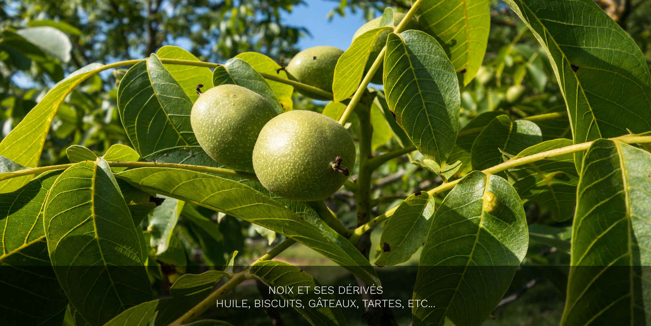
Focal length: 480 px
Question: How wide should I open the fingers to get around the green walnut at 302,155? Use cm. Tell me briefly.
Answer: My estimate is 4.5 centimeters.

Question: how far away is the green walnut at 302,155 from the green leaf at 250,210
Use cm. Tell me briefly.
Answer: It's about 3.3 centimeters.

Question: wondering how long the green leaf at 250,210 is
Use cm. Tell me briefly.
Answer: close to 11.7 centimeters

